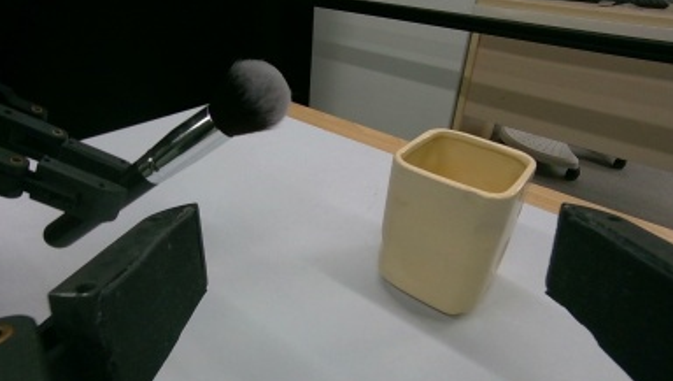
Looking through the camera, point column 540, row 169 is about 1807 mm away.
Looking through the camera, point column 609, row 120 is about 1214 mm away.
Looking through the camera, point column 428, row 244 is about 253 mm away.
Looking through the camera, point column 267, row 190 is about 414 mm away.
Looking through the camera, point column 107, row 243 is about 329 mm away.
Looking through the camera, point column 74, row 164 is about 206 mm away.
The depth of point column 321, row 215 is 381 mm.
